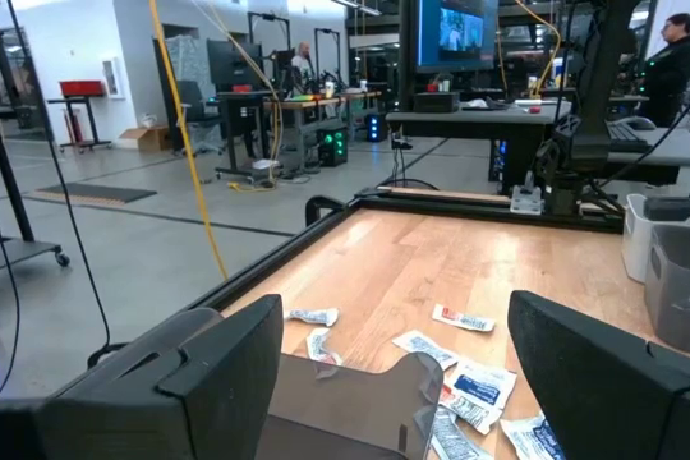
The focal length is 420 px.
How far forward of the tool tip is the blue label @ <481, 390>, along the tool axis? 17.4 cm.
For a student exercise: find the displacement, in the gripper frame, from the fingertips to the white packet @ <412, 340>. 4.4 cm right; 17.8 cm down; 24.5 cm forward.
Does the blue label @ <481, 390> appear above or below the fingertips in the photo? Below.
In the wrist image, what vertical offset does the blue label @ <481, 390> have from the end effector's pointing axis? 17.6 cm down.
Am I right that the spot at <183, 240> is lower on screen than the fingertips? No.
